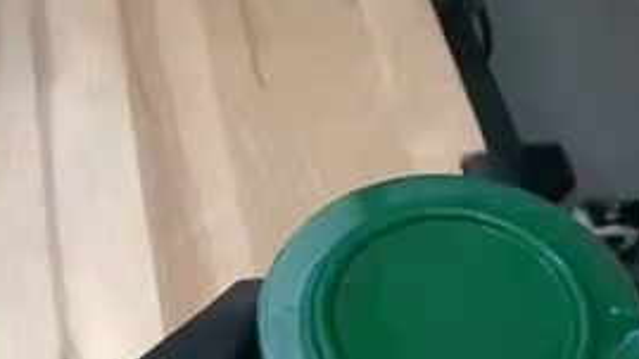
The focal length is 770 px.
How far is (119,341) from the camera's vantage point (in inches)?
14.06

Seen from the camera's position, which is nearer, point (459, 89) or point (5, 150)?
point (5, 150)

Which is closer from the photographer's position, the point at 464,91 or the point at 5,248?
the point at 5,248

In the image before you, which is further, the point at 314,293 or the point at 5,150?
the point at 5,150

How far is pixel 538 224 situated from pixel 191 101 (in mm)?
343

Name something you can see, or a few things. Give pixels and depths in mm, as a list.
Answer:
- green-lidded jar [450, 334]: 87 mm

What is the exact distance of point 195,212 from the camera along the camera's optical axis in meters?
0.39

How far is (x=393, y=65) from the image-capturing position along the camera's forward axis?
1.455 ft

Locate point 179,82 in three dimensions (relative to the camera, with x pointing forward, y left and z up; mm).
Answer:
(427, 76, 53)

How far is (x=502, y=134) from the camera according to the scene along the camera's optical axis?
1.399 ft

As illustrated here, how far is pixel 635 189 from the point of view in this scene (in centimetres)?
137.0

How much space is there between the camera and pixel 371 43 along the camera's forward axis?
450 mm

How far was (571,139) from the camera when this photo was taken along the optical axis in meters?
1.41

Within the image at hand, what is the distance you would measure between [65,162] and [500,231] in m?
0.34

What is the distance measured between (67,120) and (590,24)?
135.8cm

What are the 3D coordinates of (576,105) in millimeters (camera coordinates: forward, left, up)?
(1449, -491, 141)

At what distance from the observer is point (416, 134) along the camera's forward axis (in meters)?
0.42
